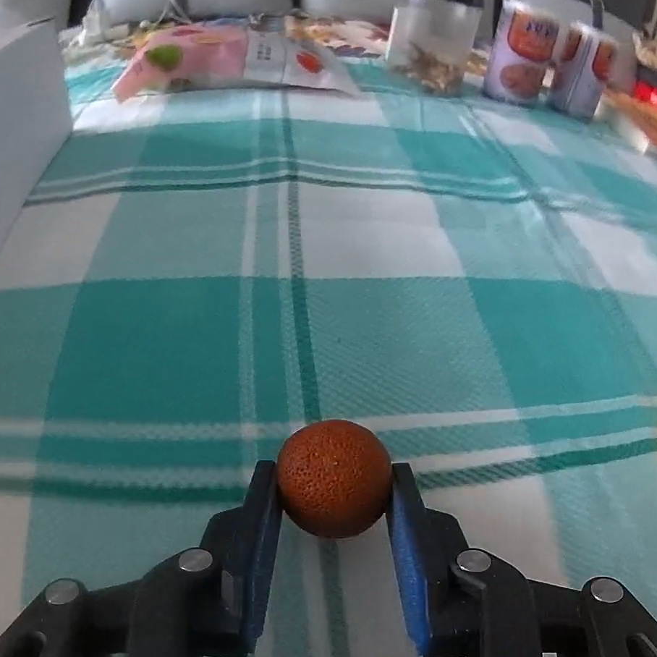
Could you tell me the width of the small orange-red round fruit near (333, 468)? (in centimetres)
2.9 centimetres
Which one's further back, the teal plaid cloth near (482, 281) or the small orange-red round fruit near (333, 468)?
the teal plaid cloth
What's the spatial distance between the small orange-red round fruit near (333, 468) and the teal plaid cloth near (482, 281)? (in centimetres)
13.6 centimetres
